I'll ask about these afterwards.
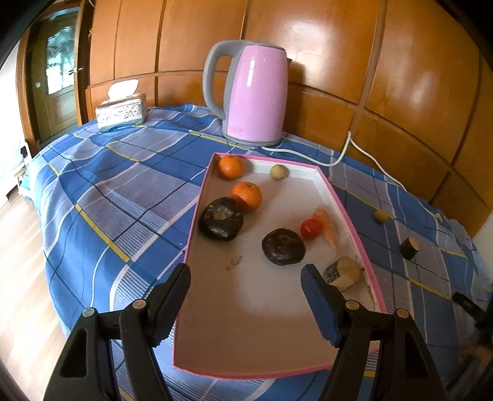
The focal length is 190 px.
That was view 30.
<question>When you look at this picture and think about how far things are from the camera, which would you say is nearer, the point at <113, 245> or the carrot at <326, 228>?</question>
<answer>The point at <113, 245> sits closer.</answer>
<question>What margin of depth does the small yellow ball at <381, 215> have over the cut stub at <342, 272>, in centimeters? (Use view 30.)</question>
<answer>11.8 centimetres.</answer>
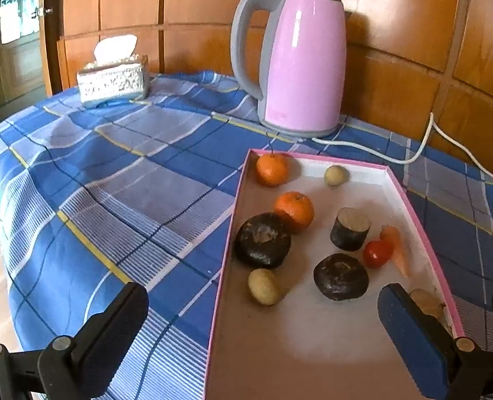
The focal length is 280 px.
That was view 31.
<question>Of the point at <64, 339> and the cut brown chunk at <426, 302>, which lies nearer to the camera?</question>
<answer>The point at <64, 339>.</answer>
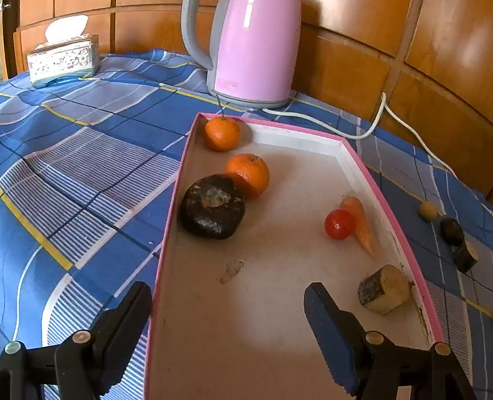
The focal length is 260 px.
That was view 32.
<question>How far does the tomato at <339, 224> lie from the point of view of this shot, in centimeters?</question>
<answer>20.0 centimetres, roughly.</answer>
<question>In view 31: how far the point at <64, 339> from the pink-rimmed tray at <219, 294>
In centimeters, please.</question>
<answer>Close to 12.5 centimetres.</answer>
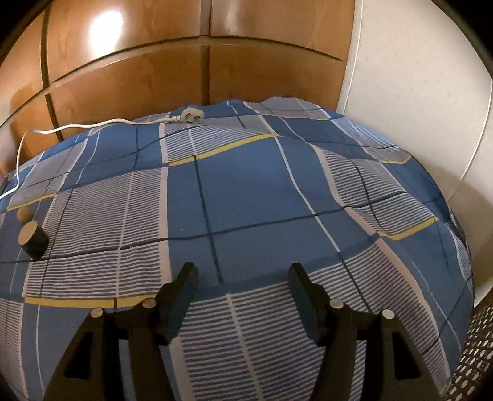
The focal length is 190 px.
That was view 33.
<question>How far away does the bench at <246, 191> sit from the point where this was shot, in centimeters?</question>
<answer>Looks like 18.3 centimetres.</answer>
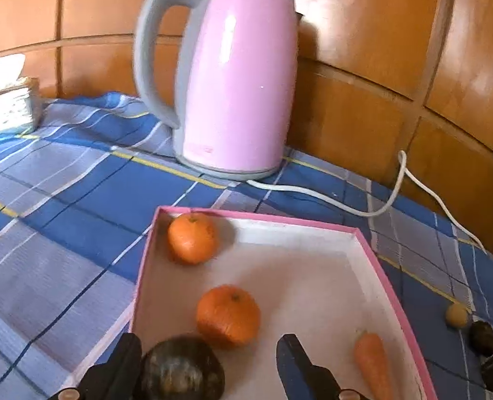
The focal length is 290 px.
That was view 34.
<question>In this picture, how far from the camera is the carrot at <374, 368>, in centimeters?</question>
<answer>Approximately 15.9 centimetres.</answer>
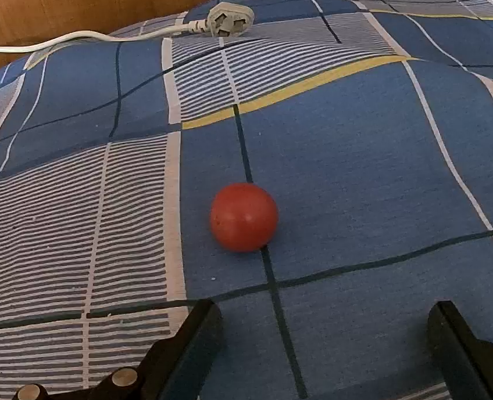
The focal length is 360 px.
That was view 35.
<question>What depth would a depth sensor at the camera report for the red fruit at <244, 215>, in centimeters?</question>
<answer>I'd estimate 12.9 centimetres.</answer>
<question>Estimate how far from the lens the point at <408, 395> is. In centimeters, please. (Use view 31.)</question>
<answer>I'd estimate 13.8 centimetres.</answer>
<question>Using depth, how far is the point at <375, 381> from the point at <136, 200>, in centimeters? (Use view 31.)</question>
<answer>Straight line: 29.9 centimetres.</answer>
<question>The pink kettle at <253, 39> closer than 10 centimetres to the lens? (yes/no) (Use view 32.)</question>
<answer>no</answer>
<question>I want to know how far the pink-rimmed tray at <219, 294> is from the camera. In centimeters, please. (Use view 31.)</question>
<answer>That's 18.0 centimetres.</answer>
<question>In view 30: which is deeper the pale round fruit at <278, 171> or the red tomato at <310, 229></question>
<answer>It's the pale round fruit.</answer>
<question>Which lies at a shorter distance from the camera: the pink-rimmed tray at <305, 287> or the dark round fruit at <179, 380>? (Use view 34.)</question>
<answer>Closer: the dark round fruit</answer>
